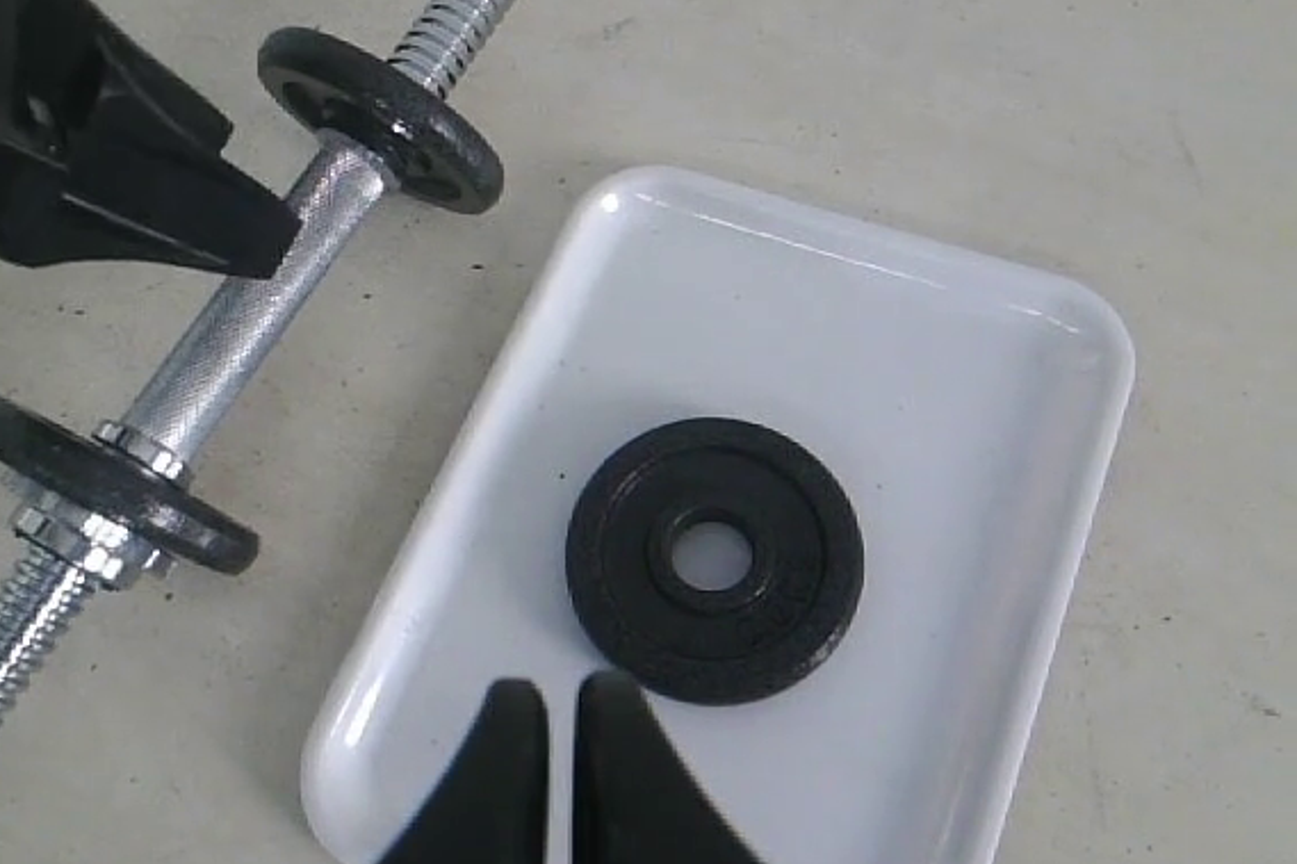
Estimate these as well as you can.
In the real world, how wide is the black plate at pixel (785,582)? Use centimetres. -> 9.3 cm
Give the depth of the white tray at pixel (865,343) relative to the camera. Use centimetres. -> 39.3 cm
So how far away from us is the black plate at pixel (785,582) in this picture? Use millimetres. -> 350 mm
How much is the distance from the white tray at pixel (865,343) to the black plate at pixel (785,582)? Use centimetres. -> 9.7 cm
